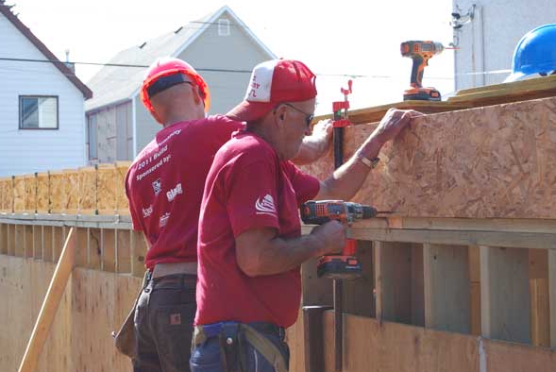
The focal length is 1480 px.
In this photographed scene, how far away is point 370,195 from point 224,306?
7.49 feet

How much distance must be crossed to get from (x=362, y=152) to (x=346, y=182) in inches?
7.0

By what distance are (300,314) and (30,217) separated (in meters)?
9.48

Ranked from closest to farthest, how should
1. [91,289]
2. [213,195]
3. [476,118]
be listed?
[213,195] < [476,118] < [91,289]

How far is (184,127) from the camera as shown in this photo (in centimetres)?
699

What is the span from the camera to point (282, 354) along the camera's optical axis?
5.75m

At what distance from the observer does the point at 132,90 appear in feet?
178

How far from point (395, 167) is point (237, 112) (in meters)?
1.62

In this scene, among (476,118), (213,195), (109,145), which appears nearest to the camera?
(213,195)

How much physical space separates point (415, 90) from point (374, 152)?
527mm

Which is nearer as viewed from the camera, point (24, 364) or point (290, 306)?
point (290, 306)

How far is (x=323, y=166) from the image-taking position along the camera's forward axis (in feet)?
27.6

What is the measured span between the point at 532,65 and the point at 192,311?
12.6 ft

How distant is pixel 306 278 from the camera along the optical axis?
29.0 ft

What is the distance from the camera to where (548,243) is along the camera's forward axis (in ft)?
20.0

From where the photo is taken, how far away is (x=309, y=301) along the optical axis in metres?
8.81

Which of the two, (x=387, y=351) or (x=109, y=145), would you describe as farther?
(x=109, y=145)

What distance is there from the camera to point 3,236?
2012 centimetres

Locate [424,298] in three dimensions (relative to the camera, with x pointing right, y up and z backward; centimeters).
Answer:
(75, -58, -764)

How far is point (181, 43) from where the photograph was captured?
2191 inches

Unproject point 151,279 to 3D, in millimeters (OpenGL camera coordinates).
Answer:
(-618, -459, -7254)

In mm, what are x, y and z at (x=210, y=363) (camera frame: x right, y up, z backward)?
(-258, -676, -5635)

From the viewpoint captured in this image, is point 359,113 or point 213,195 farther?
point 359,113
